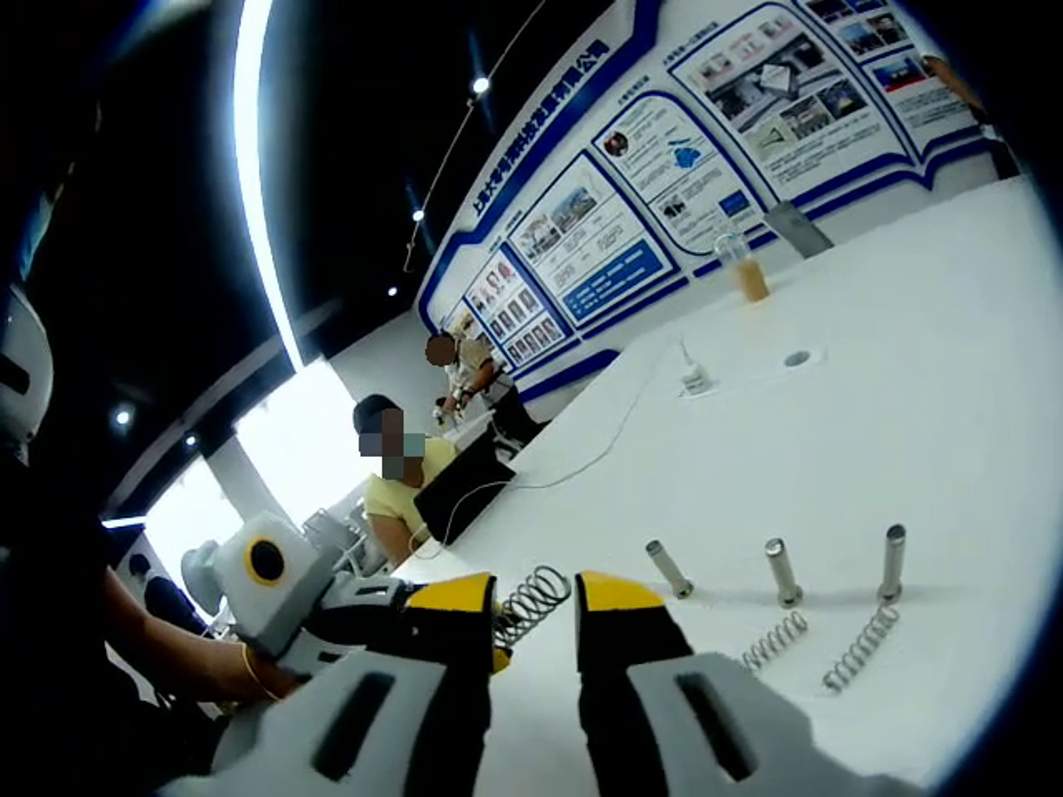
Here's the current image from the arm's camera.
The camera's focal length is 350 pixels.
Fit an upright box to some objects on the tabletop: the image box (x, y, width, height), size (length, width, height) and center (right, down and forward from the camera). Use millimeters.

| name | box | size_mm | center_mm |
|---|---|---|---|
| metal pin | [764, 538, 40, 70] | [15, 7, 57] | [145, 102, 141] |
| metal pin | [646, 540, 48, 59] | [13, 6, 58] | [100, 123, 213] |

